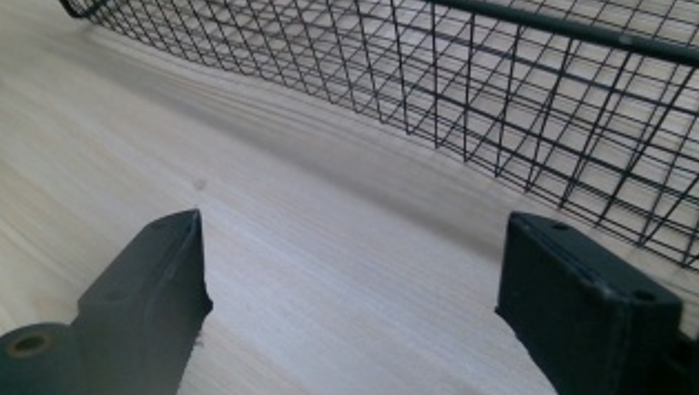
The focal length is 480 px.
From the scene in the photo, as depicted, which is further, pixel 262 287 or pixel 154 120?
pixel 154 120

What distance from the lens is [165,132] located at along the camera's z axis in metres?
0.234

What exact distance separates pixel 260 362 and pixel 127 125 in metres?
0.151

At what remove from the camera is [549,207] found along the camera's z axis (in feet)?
0.591

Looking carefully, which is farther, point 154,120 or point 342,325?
point 154,120

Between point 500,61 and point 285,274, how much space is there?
13.6cm

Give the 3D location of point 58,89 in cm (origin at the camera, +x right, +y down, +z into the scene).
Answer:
(-17.1, -6.3, 27.1)

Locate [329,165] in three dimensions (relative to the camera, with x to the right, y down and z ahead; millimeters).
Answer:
(-9, -14, 206)

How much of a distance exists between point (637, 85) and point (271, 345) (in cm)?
17.7

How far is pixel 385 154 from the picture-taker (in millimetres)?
205

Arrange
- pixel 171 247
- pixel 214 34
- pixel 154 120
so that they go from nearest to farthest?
pixel 171 247 < pixel 154 120 < pixel 214 34

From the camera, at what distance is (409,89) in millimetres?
225

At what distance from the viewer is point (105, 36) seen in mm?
295

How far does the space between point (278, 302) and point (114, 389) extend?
0.107 metres

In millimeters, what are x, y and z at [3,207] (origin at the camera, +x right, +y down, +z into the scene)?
(-169, 5, 221)

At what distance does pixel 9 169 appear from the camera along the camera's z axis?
0.237 m

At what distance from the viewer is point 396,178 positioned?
0.647 feet

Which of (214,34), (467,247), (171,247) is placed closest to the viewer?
(171,247)

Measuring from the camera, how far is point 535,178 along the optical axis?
186mm

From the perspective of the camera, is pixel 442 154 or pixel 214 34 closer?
pixel 442 154

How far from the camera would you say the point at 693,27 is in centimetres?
22.0

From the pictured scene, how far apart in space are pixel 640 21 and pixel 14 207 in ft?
0.994

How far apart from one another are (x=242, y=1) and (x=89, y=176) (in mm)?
143
